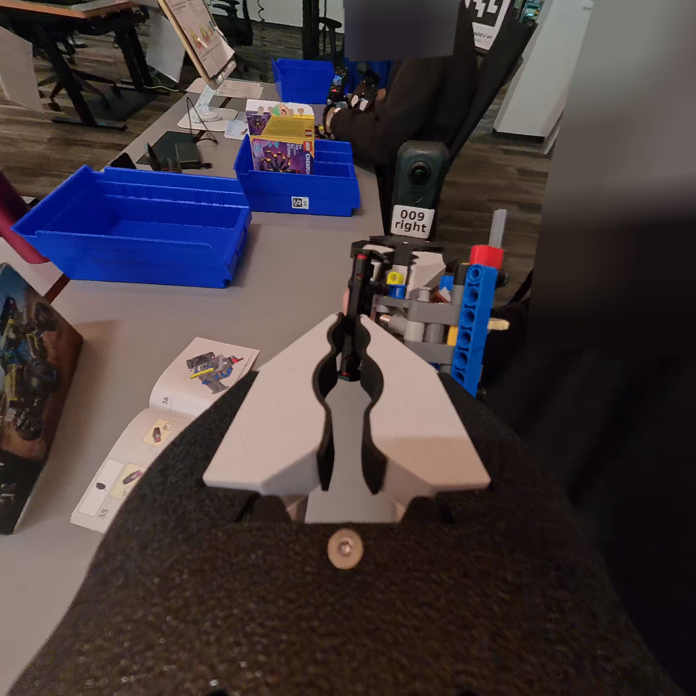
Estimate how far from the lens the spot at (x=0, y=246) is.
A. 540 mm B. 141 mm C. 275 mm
A
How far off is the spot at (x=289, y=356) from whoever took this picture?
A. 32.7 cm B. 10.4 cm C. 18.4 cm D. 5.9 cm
B
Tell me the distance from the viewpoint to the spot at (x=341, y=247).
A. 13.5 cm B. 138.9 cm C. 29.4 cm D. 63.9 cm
D
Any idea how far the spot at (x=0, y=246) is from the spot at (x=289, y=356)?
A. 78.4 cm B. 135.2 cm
A
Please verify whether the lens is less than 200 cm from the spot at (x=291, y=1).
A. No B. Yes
A
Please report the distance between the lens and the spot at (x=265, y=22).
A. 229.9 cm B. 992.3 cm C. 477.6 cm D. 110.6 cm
C
